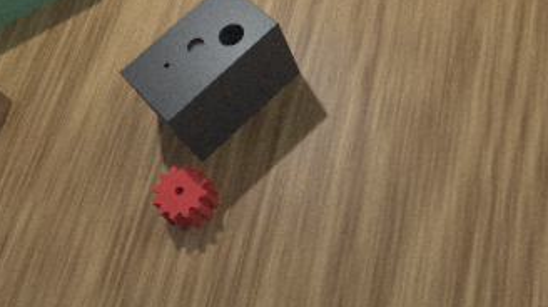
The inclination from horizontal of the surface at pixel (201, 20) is 0 deg.
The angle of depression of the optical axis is 60 deg.
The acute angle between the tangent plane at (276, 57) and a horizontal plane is 90 deg.
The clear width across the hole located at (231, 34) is 2 centimetres.
